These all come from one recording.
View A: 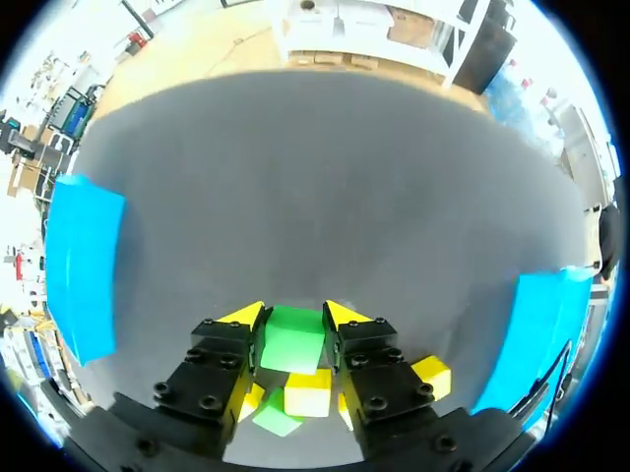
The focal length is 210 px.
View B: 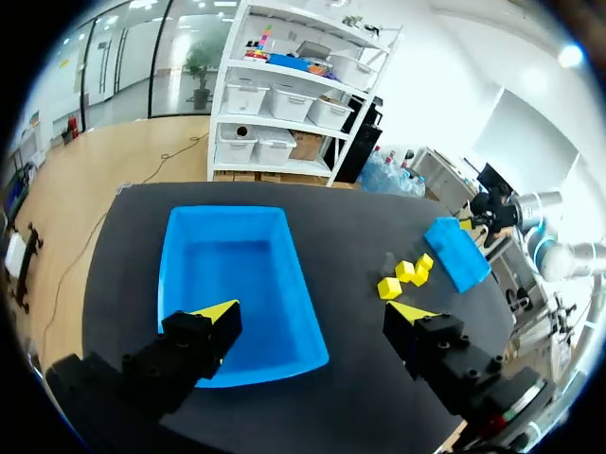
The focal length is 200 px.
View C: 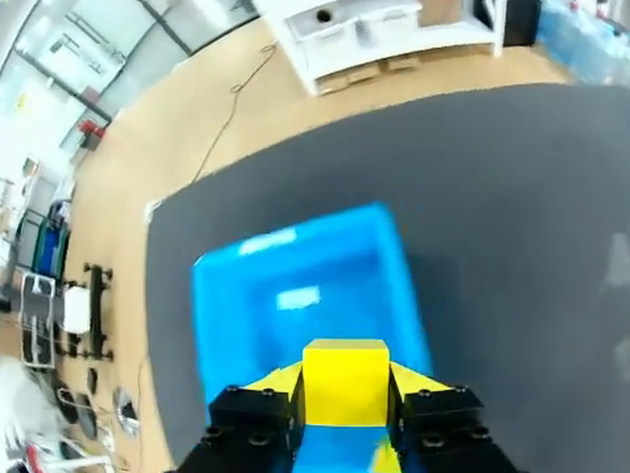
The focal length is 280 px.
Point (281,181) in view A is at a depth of 15.7 centimeters.
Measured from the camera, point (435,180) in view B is 273.3 centimeters away.
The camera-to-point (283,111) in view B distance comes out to 122.7 centimeters.
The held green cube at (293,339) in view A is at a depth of 10.6 centimeters.
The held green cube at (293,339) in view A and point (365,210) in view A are 10.0 centimeters apart.
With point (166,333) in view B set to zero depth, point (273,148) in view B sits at 135.3 centimeters.
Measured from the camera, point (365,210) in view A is 14.6 centimeters away.
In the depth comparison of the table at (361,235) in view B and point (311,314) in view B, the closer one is point (311,314) in view B.
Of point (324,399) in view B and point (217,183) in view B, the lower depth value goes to point (324,399) in view B.
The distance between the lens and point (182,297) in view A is 15.6 centimeters.
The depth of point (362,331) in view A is 8.4 centimeters.
